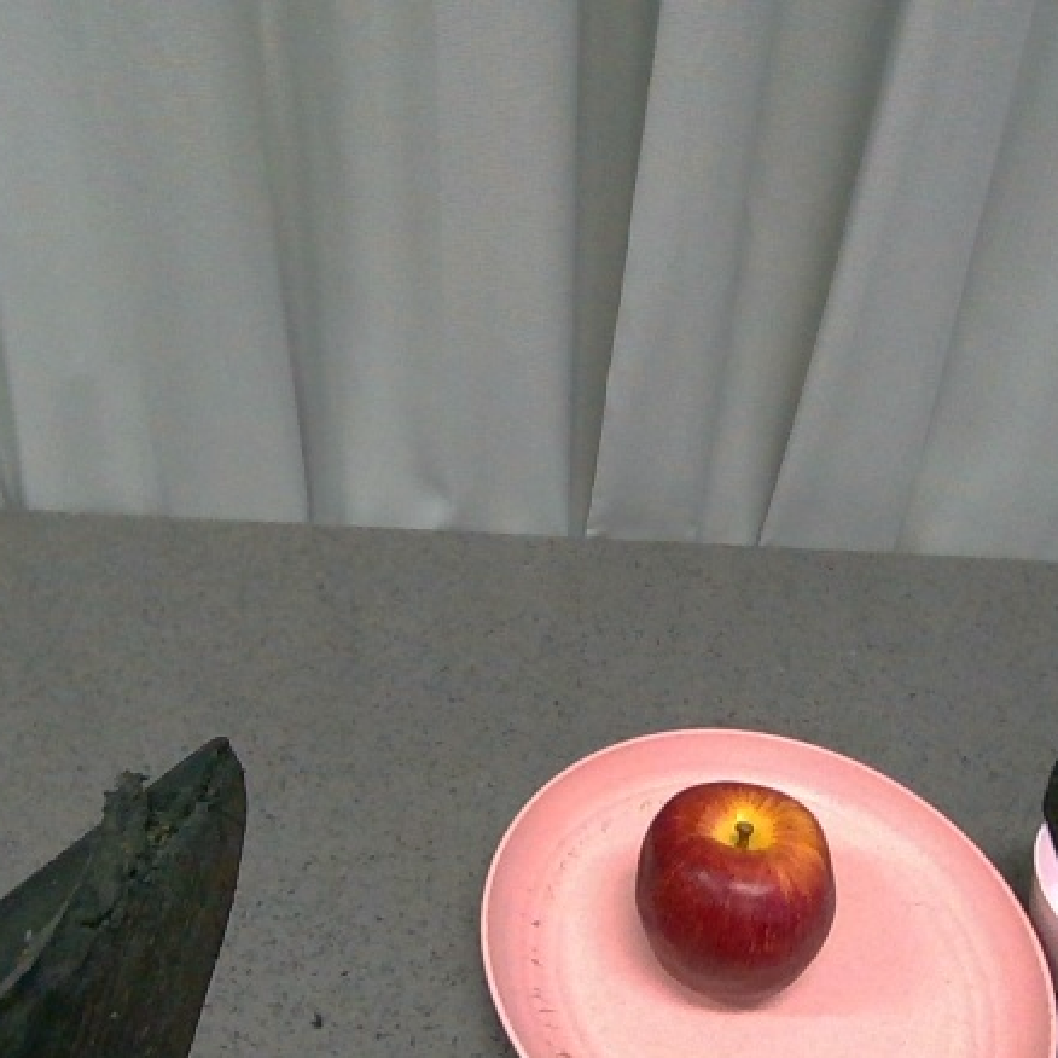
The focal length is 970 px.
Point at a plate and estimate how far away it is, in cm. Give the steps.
Pixel: (911, 1044)
Edge pixels: (481, 944), (1037, 944)
Span in pixels = 1037 - 481 = 556 px
Real span ≈ 22.6 cm
Distance = focal length · real span / span in pixels = 970 · 22.6 / 556 = 39.4 cm
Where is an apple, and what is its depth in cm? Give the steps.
Pixel: (733, 882)
Edge pixels: (735, 783), (735, 1003)
Span in pixels = 1003 - 783 = 220 px
Real span ≈ 8.2 cm
Distance = focal length · real span / span in pixels = 970 · 8.2 / 220 = 36.2 cm
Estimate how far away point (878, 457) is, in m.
0.658
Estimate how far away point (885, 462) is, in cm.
66.1
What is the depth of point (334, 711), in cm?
53.1
